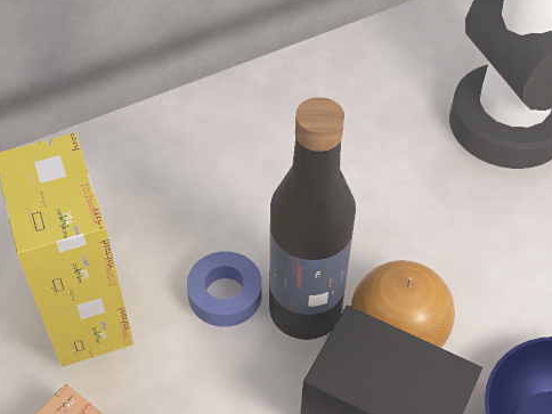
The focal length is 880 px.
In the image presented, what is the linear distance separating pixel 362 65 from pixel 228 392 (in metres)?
0.38

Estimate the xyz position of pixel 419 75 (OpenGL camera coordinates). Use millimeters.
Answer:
(144, 132, -895)

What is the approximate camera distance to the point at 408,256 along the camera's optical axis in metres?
0.76

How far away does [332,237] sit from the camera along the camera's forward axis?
0.60 metres

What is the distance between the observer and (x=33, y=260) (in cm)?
57.7

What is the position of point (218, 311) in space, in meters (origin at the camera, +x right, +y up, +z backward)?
(-0.046, -0.084, -0.704)

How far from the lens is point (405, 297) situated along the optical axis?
2.140 feet

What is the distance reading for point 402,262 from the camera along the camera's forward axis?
67.8 cm

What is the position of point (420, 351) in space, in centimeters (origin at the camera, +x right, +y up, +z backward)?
(10.0, -10.1, -61.7)

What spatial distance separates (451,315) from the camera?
665mm

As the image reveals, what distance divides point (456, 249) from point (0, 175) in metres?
0.39

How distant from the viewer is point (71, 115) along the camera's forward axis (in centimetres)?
88.8

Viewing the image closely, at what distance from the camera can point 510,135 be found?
2.628ft

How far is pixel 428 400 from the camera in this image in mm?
594
